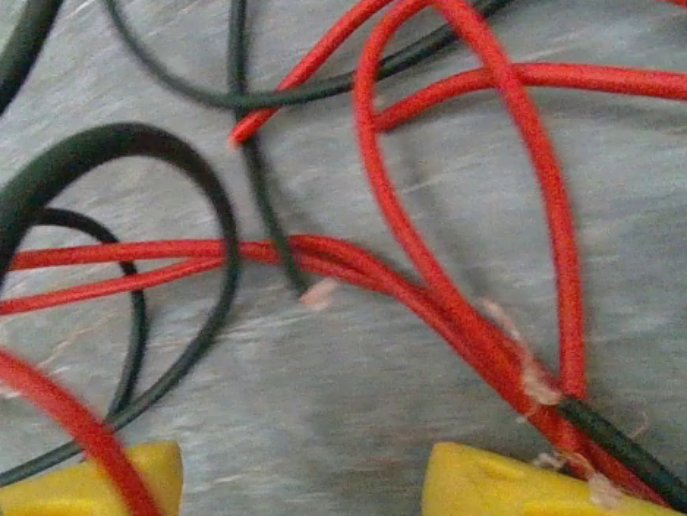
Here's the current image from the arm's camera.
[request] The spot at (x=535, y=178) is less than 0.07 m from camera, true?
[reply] no
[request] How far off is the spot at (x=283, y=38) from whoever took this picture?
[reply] 0.112 m
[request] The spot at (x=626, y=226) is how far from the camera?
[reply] 0.084 m
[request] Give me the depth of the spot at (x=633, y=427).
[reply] 0.083 m
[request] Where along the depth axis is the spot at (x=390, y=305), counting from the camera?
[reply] 0.100 m
